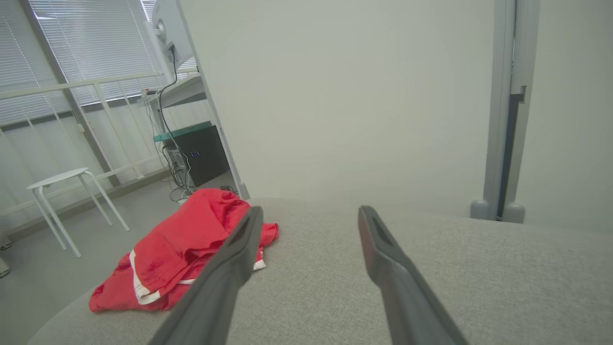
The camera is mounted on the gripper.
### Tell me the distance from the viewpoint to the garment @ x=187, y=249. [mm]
289

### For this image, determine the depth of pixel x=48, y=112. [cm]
179.3

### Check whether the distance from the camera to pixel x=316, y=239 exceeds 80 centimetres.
no

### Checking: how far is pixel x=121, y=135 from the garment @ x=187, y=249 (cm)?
253.4

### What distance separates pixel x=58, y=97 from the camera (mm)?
1833

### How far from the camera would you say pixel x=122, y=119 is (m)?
2.160

